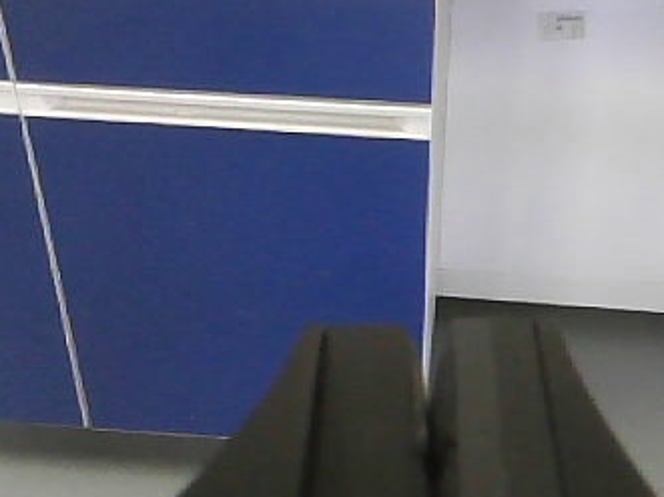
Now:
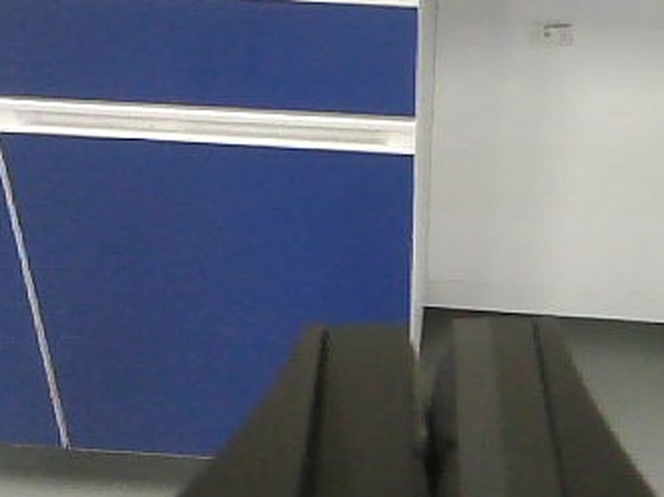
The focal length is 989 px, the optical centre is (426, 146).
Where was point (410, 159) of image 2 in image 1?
[425, 145]
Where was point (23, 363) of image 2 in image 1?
[46, 344]
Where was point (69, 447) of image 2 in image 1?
[90, 427]
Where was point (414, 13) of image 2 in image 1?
[431, 1]
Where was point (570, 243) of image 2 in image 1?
[581, 234]
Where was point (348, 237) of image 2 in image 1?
[363, 222]
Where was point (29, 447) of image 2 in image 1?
[51, 427]
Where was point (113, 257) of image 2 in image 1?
[135, 240]
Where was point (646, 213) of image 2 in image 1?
[656, 204]
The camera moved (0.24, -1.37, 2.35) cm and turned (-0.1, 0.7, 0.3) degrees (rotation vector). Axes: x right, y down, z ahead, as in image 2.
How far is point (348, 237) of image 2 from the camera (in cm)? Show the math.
Match in image 1: (363, 222)
Lens distortion: small
Without the rotation = (363, 222) rotated by (0.1, -0.7, -0.3) degrees = (351, 221)
Disparity in y = 221 - 237 = -16 px
Pixels from centre = 221 - 146 = 75 px
Depth = (focal length × move down - pixels from centre × move ahead) / disparity = (989 × (-1.37) - 75 × 2.35) / (-16) = (-1354.93 - 176.25) / (-16) = -1531.18 / (-16) = 95.7 cm
